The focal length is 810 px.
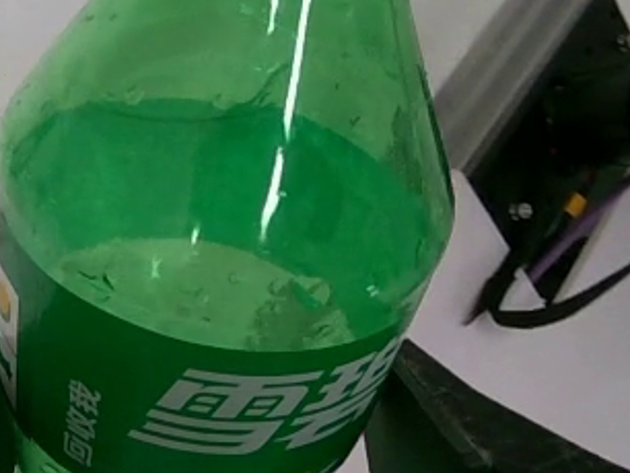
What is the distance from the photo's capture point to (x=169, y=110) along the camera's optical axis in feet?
0.28

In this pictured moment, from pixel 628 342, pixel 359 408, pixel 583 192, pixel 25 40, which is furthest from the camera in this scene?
pixel 628 342

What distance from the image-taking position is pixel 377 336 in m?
0.10

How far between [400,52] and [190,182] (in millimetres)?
29

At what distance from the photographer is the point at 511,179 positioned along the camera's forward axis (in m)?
0.51

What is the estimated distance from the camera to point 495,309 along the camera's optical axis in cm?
50.1

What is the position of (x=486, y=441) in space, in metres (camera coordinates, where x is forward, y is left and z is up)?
(0.093, -0.019, -0.023)

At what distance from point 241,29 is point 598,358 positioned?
21.67 inches

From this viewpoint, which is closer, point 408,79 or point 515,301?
point 408,79

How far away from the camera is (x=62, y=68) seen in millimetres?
93

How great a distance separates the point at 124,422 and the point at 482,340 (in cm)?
42.7

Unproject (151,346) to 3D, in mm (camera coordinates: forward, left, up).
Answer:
(90, 19, -12)

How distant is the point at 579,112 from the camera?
1.634 feet

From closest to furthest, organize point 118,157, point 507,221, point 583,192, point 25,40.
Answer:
point 118,157
point 25,40
point 507,221
point 583,192

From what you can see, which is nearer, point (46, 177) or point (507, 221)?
point (46, 177)

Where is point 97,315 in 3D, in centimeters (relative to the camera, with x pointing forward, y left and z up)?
(9.0, 2.5, -0.9)

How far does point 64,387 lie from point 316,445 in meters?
0.03

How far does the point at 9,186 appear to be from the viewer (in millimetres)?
96

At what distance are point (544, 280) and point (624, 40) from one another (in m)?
0.18

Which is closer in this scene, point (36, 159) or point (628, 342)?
point (36, 159)

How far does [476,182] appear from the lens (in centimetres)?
49.3

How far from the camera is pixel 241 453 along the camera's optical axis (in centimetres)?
10.2
